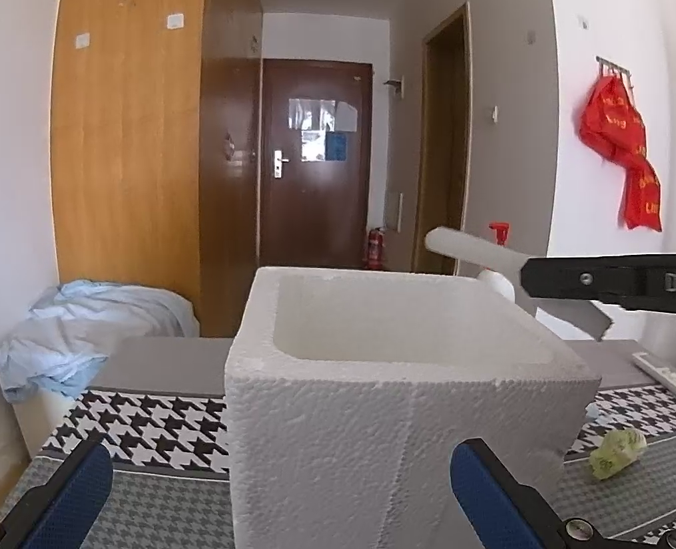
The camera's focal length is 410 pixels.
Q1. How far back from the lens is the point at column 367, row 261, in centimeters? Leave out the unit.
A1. 387.3

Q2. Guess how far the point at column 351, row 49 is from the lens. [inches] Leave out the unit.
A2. 139.0

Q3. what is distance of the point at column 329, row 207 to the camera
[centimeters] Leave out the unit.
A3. 389.9

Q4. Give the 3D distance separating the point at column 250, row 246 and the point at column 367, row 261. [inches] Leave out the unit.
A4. 46.3

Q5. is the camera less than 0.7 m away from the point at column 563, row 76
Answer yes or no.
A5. no

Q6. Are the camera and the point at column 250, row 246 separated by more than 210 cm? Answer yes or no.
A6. yes

